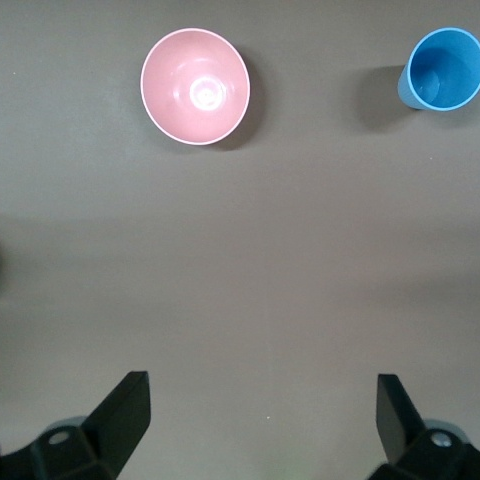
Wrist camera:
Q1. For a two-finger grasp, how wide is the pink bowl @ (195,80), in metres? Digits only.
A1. 0.134

